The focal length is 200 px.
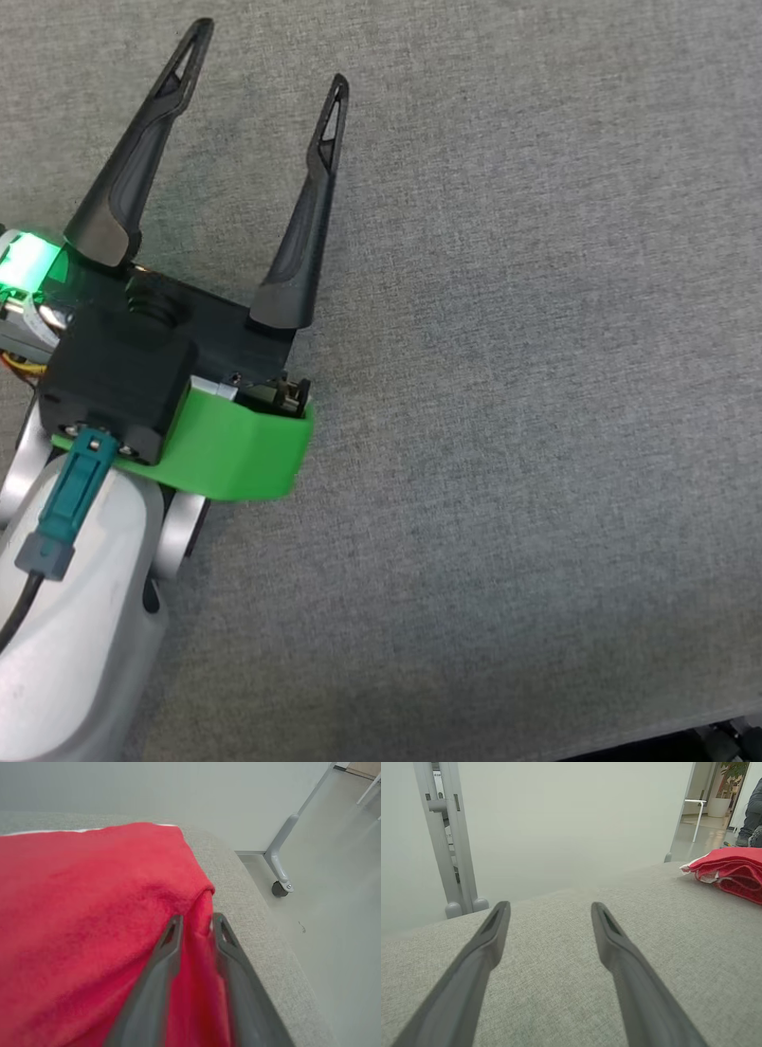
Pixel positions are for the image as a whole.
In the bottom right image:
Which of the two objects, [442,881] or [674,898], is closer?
[674,898]

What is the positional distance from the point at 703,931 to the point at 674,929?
0.104 feet

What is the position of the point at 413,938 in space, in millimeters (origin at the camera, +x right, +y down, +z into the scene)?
(-170, 37, 197)

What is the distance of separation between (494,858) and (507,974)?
418 millimetres

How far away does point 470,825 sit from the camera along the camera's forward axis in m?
0.438

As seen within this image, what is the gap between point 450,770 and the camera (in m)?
0.370

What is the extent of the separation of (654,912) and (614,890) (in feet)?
0.251

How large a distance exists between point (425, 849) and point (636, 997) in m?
0.510

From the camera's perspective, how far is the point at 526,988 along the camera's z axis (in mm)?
149

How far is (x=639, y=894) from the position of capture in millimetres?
317

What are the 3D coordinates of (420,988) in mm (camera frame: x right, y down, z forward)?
(-114, 65, 139)

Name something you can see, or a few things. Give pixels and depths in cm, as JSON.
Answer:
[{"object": "red garment", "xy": [747, 873], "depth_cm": 31.4}]

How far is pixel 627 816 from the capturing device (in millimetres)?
745

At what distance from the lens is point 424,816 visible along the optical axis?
0.382 metres

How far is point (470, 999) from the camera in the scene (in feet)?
0.197

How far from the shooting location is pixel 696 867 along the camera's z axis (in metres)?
0.364

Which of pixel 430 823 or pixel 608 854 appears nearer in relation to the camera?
pixel 430 823
